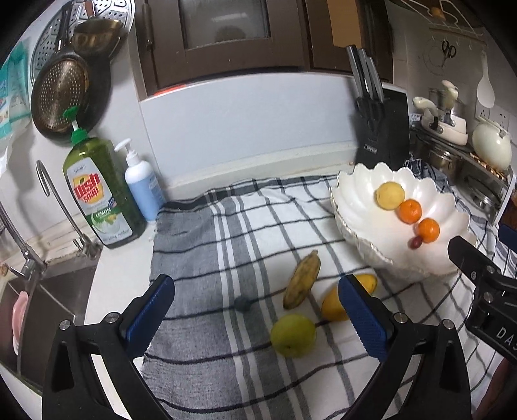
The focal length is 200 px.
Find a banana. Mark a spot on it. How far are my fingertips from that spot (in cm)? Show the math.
Where the fingertips would meet: pixel (255, 271), depth ≈ 13.1 cm
Banana: pixel (302, 279), depth ≈ 23.1 cm
Ahead = object depth − fingertip depth = 23.1 − 13.1 = 10.0 cm
Right of the fingertips ≈ 5.7 cm
Down from the fingertips ≈ 3.9 cm
Straight-line distance = √(ahead² + right² + down²) = √(10.0² + 5.7² + 3.9²) = 12.2 cm
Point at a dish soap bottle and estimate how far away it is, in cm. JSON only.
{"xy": [97, 191], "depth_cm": 26.6}
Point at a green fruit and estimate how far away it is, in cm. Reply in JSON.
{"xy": [293, 335], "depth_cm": 16.4}
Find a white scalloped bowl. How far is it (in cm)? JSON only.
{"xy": [362, 200], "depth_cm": 35.1}
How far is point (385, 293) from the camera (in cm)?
21.8
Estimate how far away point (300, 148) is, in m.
0.469
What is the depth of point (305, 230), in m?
0.333
